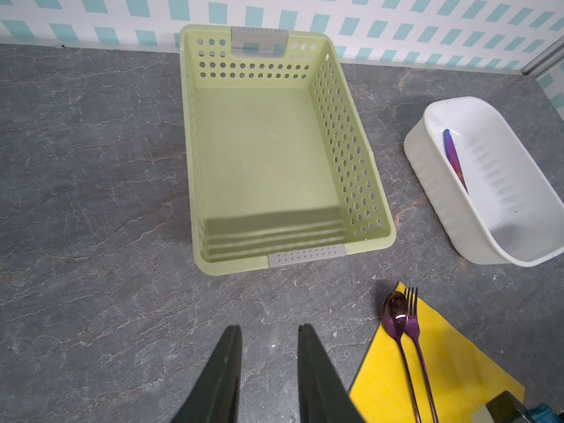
Operator: What's the range from the camera to the pale green perforated basket at x=270, y=153?
Robot: approximately 0.35 metres
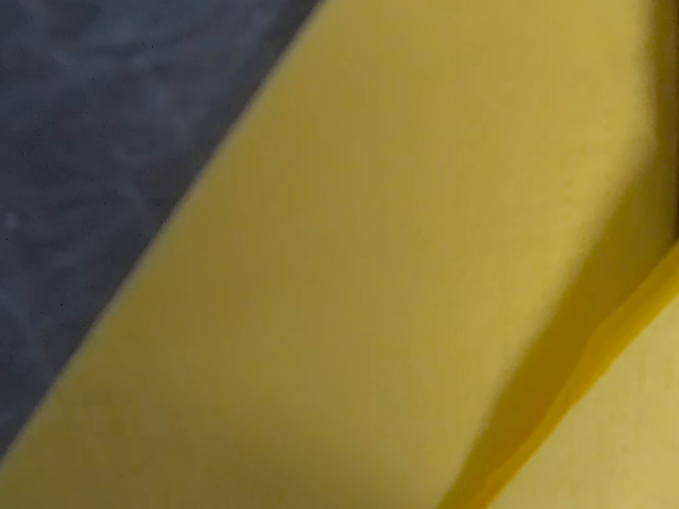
Operator: What's the range from the camera to the surface at x=592, y=80?
Robot: approximately 0.06 metres
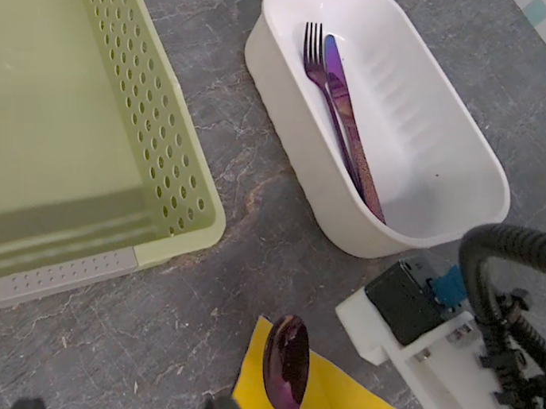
Operator: What's the range from the camera to the purple-blue knife at x=333, y=68?
Robot: approximately 0.56 metres
